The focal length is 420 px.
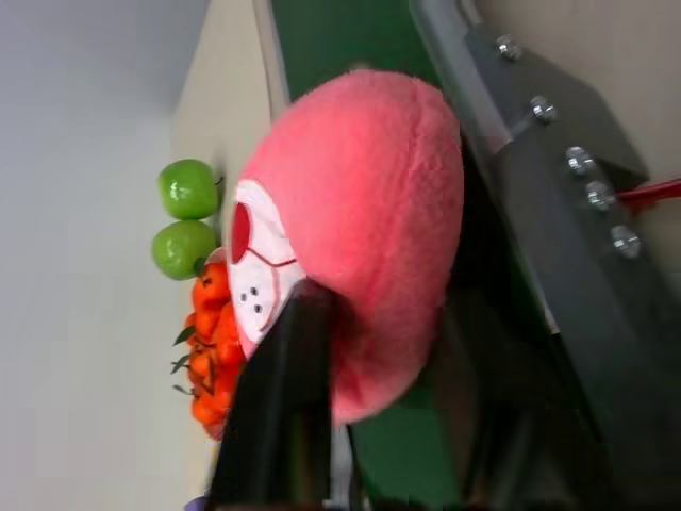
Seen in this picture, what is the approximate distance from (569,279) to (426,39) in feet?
0.265

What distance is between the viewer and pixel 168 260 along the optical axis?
453mm

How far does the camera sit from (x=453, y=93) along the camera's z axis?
0.110m

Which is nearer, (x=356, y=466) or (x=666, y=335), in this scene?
(x=666, y=335)

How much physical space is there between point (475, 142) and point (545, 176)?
0.072 feet

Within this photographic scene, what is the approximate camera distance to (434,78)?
4.63 inches

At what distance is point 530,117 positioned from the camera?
0.322 feet

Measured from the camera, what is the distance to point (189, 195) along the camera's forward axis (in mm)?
464

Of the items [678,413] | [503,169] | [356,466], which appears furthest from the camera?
[356,466]

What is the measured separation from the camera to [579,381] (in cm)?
7.9

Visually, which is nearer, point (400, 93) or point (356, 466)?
point (400, 93)

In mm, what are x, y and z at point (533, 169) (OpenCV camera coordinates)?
(41, -19, 88)

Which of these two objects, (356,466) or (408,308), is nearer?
(408,308)

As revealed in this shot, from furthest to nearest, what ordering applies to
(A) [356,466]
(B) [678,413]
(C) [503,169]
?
(A) [356,466] > (C) [503,169] > (B) [678,413]

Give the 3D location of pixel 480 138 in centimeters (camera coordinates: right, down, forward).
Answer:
(3.4, -2.9, 10.1)

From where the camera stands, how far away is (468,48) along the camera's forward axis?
10.9cm

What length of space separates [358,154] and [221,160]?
46.4 centimetres

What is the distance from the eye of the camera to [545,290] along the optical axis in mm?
83

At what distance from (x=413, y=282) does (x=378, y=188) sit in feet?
0.060

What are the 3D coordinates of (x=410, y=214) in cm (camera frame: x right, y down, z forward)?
(1.2, -0.8, 7.5)

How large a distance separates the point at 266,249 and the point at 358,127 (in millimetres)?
46

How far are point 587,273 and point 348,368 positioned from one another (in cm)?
5.1

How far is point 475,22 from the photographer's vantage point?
115 millimetres
